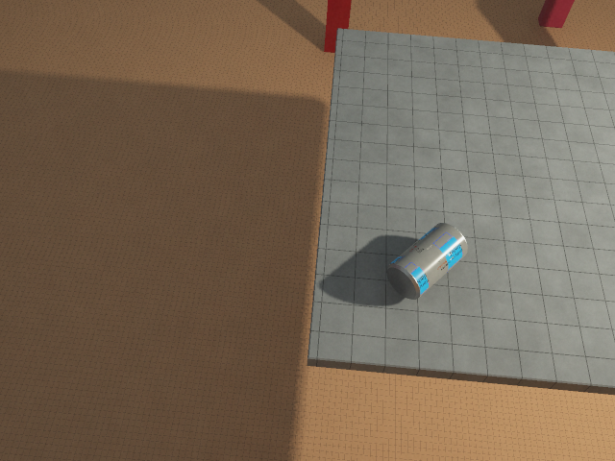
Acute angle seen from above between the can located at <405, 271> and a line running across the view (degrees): 43
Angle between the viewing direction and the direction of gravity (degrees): 35
